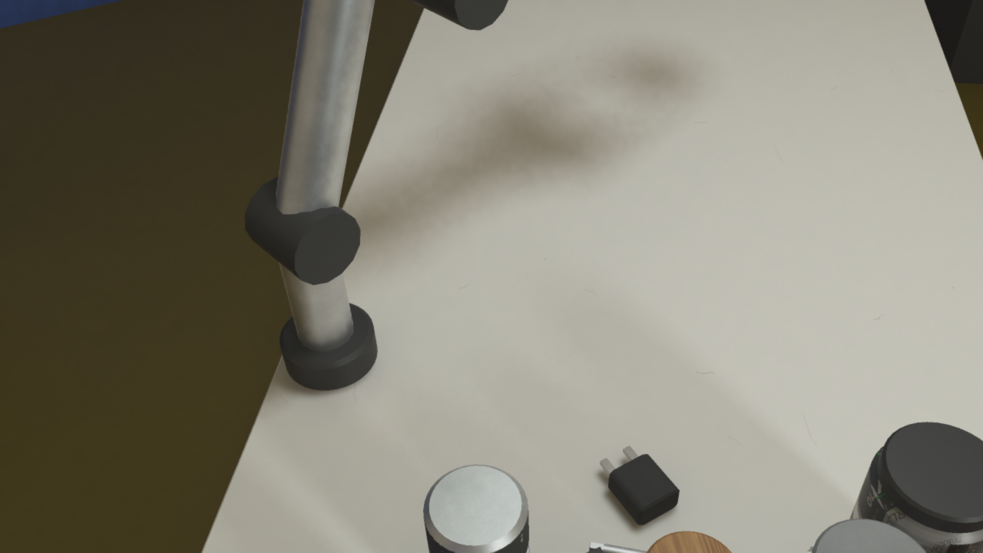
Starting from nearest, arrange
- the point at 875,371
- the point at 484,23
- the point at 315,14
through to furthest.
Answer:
the point at 315,14
the point at 484,23
the point at 875,371

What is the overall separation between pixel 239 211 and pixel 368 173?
1269 mm

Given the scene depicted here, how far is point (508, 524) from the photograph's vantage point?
0.59 meters

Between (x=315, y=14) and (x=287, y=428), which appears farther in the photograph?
(x=287, y=428)

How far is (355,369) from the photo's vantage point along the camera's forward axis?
0.82 m

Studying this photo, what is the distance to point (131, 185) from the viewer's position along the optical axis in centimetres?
233.3

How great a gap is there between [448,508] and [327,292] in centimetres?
24.5

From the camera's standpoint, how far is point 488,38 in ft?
4.13

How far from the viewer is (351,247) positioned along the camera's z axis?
0.76 metres

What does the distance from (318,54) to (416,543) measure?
0.36m

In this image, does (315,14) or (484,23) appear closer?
(315,14)

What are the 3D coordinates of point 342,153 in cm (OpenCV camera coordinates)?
(-11.1, -9.1, 71.5)

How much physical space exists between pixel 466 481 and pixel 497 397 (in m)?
0.21

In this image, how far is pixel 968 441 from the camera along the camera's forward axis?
0.59m

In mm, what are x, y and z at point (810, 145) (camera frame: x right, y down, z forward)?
(352, -145, 1061)

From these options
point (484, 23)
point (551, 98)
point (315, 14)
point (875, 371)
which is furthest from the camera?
point (551, 98)

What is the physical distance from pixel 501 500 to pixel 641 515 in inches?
6.09

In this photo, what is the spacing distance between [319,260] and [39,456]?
50.03 inches

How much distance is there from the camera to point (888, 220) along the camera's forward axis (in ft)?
3.16

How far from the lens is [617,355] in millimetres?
848

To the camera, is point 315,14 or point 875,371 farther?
point 875,371

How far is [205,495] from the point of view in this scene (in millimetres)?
1673

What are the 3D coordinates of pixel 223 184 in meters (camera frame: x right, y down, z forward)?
(-0.646, -0.222, 2.320)
